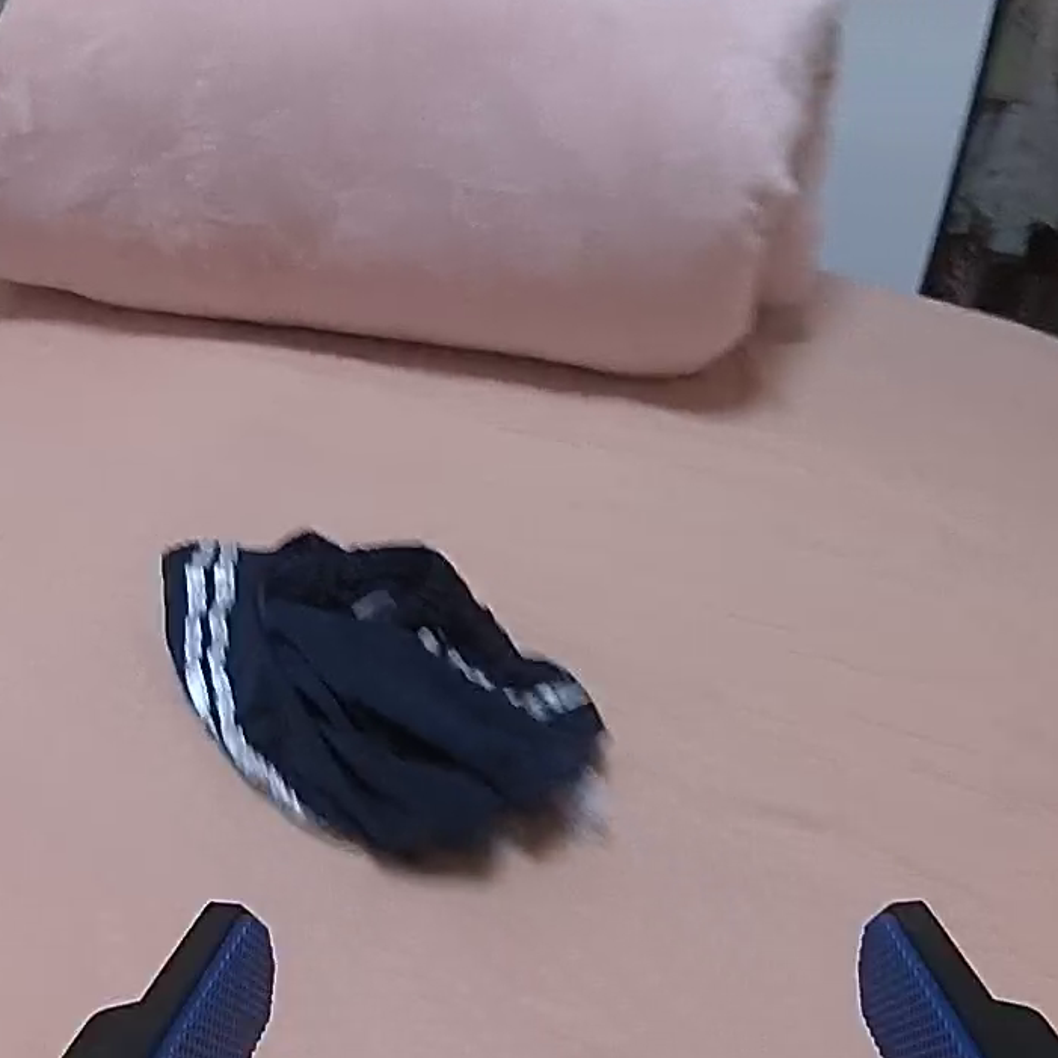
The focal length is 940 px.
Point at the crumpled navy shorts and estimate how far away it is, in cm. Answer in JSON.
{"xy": [375, 704], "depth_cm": 40.4}
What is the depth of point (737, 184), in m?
0.590
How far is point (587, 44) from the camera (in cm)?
56.0
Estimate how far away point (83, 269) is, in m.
0.701
